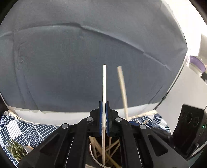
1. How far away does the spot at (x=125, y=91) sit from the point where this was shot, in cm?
Estimated at 32.5cm.
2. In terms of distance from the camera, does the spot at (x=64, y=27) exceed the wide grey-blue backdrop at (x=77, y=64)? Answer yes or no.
no
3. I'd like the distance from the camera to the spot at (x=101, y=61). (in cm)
20.7cm from the camera.
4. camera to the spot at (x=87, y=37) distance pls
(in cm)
Roughly 15.6cm.
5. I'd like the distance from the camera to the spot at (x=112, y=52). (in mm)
It's roughly 199mm from the lens.
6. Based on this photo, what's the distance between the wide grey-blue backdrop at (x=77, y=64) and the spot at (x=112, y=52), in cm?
9.6cm or so.
